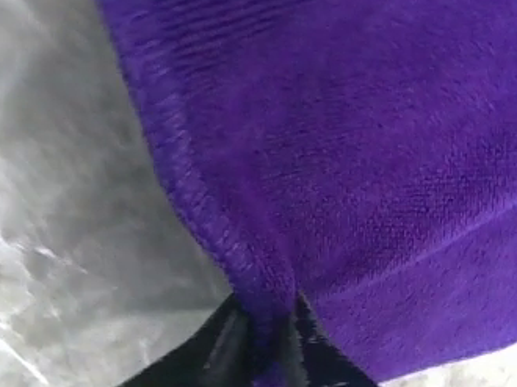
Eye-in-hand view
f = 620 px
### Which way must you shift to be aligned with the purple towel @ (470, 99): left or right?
right

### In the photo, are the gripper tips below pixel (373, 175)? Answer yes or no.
yes

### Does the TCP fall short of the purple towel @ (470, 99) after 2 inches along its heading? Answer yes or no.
no

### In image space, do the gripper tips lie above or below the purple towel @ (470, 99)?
below

